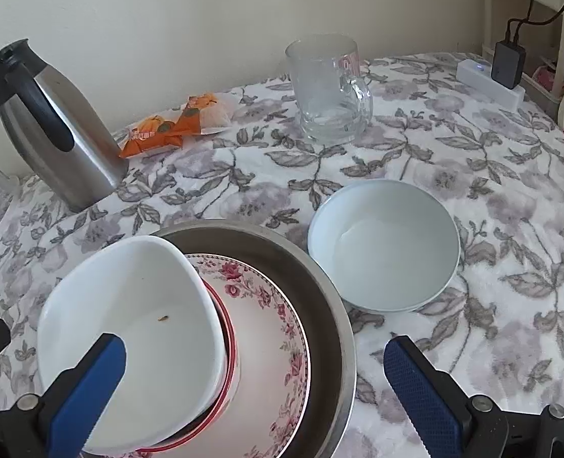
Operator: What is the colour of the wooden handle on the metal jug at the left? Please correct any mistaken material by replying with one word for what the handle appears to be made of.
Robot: Plastic
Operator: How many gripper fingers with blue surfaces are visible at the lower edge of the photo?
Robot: Two gripper fingers.
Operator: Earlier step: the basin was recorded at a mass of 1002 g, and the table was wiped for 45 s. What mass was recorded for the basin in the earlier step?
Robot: The recorded mass of the basin was 1002 g.
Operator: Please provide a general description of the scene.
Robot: A table covered with a floral-patterned cloth holds a metal basin containing a patterned plate and a white bowl, with another white bowl resting on the cloth. A clear mug, an orange packet and a metal jug with a black handle stand toward the back. A white power strip with a black adapter plugged in is visible at the upper right.
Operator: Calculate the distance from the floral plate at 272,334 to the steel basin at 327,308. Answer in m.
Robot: 0.05 metres
